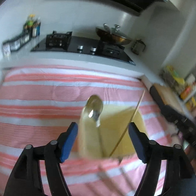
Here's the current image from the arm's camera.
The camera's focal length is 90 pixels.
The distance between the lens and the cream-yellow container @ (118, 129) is 29.6 cm.
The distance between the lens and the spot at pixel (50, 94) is 34.0 cm.
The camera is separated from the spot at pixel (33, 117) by 25.9 cm.
